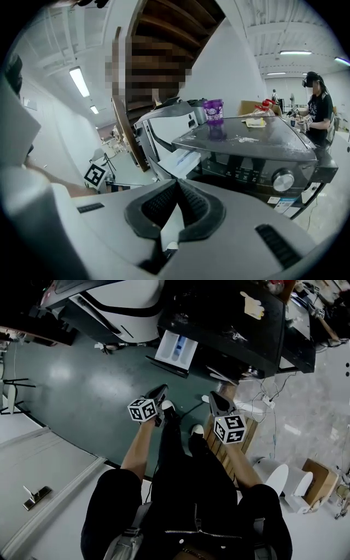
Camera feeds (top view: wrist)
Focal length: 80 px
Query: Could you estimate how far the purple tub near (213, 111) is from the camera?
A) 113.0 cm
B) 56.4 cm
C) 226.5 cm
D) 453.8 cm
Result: B) 56.4 cm
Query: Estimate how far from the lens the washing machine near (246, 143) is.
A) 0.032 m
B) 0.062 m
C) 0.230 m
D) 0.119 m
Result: C) 0.230 m
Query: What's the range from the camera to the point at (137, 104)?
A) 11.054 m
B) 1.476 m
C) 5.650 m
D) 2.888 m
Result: B) 1.476 m
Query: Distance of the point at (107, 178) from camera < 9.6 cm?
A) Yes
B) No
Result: B) No
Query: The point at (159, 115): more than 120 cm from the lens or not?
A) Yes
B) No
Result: B) No
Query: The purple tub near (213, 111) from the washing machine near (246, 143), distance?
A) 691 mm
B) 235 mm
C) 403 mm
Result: C) 403 mm
